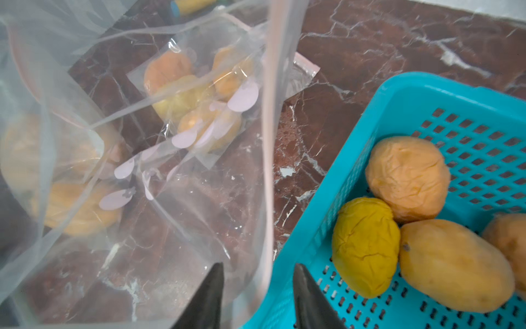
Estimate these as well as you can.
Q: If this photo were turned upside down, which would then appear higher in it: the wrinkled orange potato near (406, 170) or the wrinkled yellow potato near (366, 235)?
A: the wrinkled yellow potato
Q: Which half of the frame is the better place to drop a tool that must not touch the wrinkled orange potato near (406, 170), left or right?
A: left
